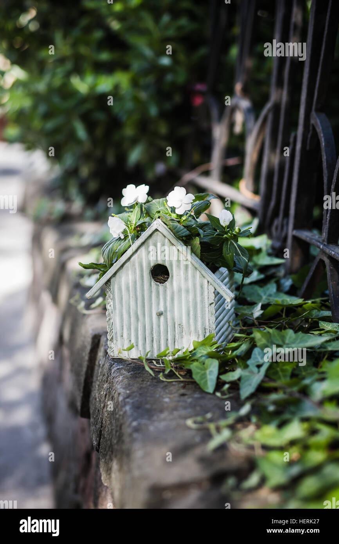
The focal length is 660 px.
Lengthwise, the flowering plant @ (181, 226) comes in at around 177 millimeters.
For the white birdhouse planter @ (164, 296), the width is 179 millimeters.
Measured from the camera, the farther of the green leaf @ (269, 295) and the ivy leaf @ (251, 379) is the green leaf.
